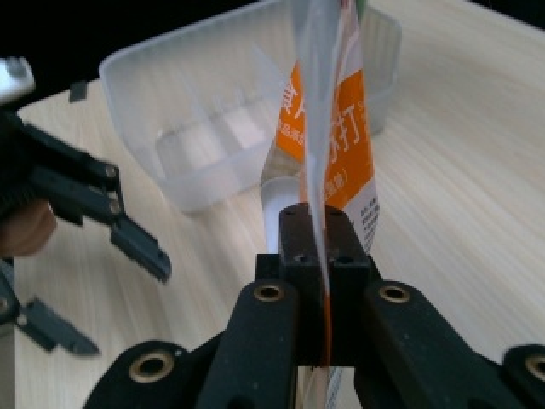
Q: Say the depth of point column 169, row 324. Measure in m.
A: 0.259 m
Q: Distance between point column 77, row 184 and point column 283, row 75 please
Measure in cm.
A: 24.6 cm
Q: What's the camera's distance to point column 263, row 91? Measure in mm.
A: 413 mm
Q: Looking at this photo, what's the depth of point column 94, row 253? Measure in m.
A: 0.309 m
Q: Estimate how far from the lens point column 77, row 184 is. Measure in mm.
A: 198 mm
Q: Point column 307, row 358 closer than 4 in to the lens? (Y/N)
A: Y
